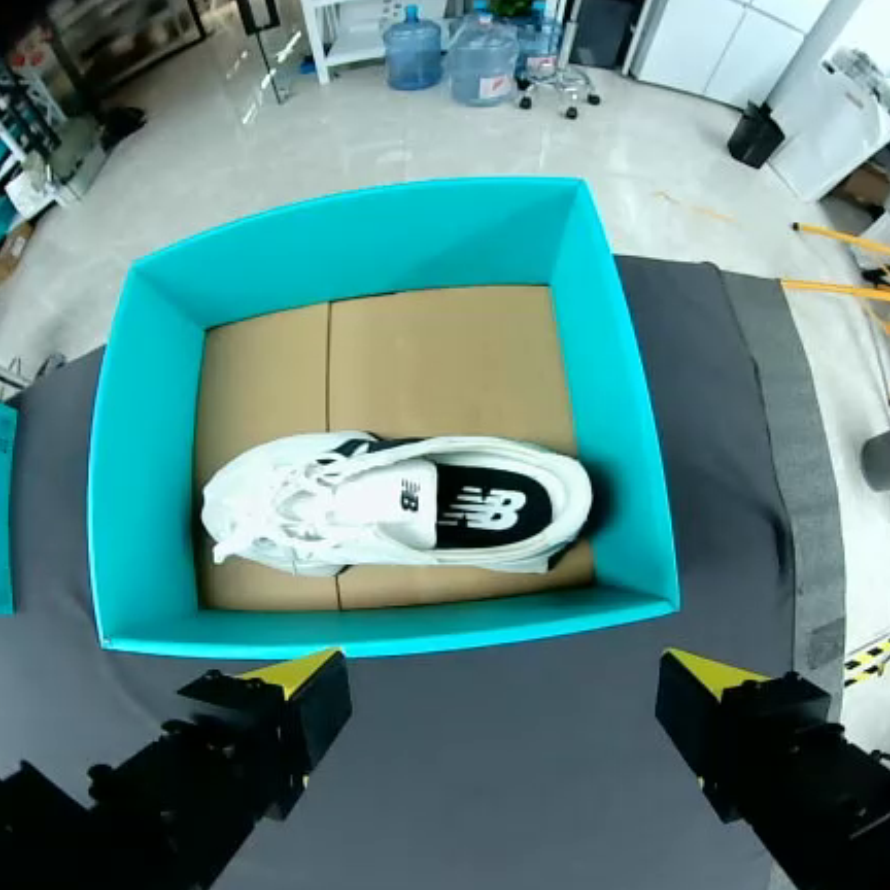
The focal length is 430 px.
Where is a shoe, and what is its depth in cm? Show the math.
Position in the image: (305, 505)
Edge pixels: (396, 439), (396, 563)
Size in pixels = 563 - 439 = 124 px
Actual size ≈ 7.5 cm
Distance from the camera = focal length · actual size / size in pixels = 430 · 7.5 / 124 = 26.0 cm
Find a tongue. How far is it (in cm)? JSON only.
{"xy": [394, 497], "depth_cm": 25.5}
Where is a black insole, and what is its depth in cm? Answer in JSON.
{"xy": [489, 507], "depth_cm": 30.2}
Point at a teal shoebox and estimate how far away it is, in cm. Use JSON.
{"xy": [507, 229], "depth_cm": 29.5}
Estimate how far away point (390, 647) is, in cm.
20.3
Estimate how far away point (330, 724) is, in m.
0.093
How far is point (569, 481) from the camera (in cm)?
24.4
